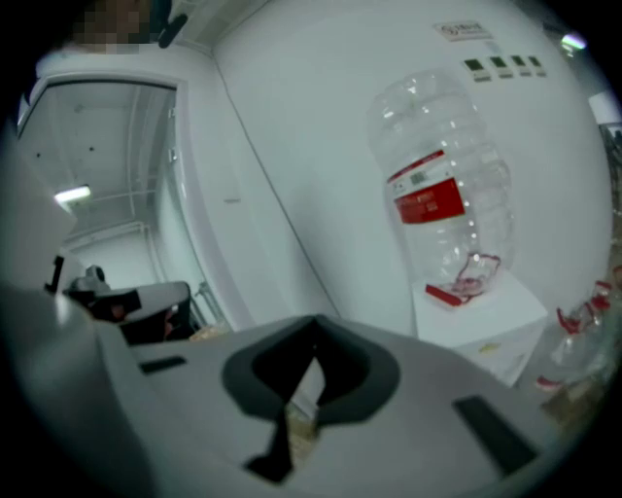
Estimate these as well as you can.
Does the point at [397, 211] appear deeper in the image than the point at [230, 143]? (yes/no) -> No
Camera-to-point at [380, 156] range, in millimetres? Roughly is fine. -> 260 millimetres
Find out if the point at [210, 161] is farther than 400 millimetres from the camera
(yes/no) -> Yes
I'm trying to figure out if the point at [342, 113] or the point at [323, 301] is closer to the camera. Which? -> The point at [342, 113]
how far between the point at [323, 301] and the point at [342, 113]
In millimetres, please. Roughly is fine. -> 744 millimetres
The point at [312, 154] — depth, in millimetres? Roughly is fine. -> 484 millimetres
